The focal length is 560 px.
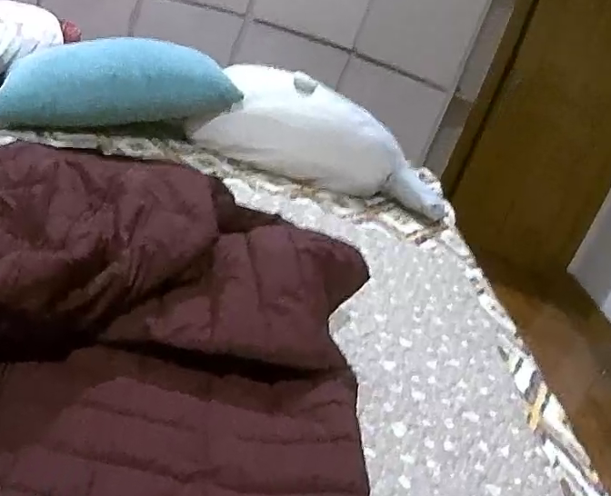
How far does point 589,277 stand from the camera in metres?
2.981

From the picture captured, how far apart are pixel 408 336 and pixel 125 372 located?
347mm

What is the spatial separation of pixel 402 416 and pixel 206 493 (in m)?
0.223

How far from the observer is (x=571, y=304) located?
2.914m

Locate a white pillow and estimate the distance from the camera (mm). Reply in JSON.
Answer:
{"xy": [301, 133], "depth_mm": 966}

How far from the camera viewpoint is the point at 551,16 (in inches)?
100.80

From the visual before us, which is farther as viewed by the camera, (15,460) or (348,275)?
(348,275)

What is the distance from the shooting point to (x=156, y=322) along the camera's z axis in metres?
0.374

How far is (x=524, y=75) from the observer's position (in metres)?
2.698

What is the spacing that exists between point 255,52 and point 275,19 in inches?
6.12

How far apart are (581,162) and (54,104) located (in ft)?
9.370

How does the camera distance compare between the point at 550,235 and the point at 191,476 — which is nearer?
the point at 191,476

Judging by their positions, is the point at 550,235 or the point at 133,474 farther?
the point at 550,235

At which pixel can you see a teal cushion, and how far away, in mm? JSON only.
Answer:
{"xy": [111, 94], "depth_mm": 858}

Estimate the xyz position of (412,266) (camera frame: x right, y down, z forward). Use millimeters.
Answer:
(156, 24, 813)

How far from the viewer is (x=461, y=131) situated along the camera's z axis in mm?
2855

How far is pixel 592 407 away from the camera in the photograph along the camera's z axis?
190.7cm

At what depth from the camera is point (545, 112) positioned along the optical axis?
2.774m

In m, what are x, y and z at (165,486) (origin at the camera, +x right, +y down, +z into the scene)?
(-0.077, 0.132, 0.284)
